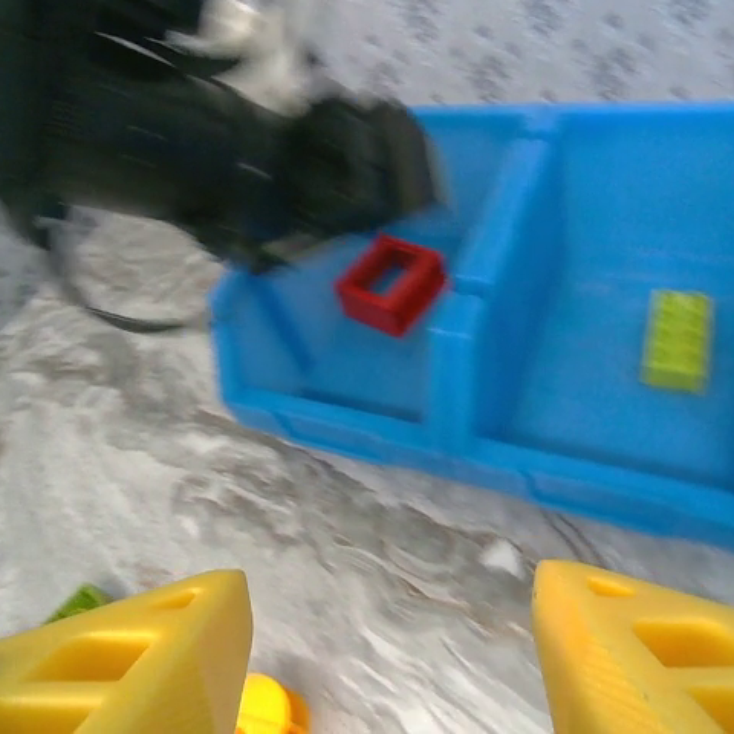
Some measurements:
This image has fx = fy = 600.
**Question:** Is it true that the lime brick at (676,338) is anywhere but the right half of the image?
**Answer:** No

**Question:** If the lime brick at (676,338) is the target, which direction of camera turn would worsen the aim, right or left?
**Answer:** Left

